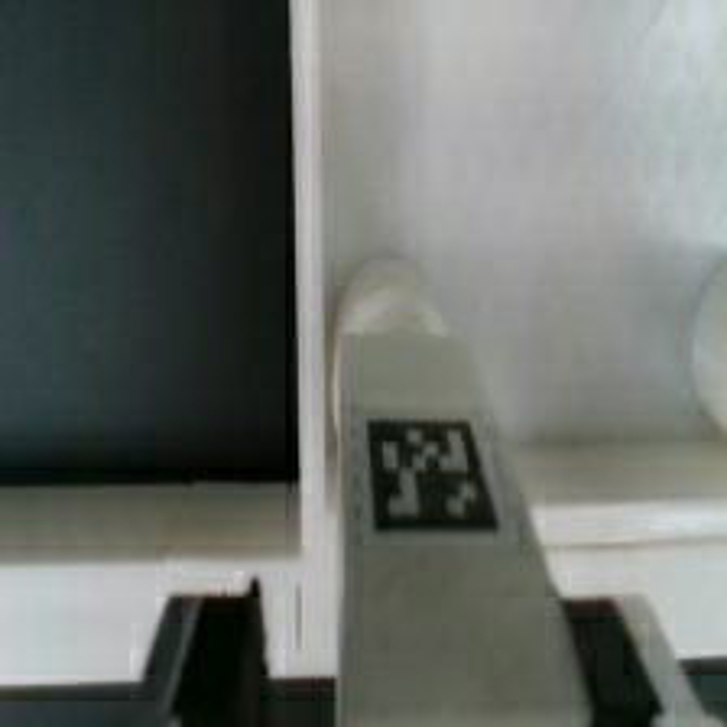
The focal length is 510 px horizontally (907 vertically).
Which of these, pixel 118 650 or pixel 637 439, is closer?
pixel 118 650

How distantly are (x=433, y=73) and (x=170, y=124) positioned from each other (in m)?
0.077

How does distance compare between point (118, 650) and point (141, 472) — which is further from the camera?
point (141, 472)

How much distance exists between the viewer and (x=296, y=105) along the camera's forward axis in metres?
0.124

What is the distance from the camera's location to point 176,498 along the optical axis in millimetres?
159

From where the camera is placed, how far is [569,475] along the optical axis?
153mm

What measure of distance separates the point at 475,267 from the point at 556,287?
0.026m

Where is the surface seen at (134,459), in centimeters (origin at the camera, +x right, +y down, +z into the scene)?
(-7.4, 1.8, 16.3)

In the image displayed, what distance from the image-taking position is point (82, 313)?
15.6 centimetres

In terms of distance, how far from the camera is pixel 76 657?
0.139 meters

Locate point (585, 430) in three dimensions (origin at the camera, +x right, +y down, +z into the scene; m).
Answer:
(0.070, 0.013, 0.166)

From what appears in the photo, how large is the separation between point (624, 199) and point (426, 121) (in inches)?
2.44

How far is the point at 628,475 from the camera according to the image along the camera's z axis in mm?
153

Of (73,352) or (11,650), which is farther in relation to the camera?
(73,352)

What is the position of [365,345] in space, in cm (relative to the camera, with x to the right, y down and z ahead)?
(-0.1, -0.1, 10.4)

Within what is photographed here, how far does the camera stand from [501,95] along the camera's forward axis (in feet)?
0.491

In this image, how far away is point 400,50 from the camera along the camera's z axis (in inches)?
5.77

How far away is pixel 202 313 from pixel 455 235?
3.09 inches

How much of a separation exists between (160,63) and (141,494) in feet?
0.242

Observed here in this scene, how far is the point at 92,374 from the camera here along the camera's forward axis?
0.521 feet
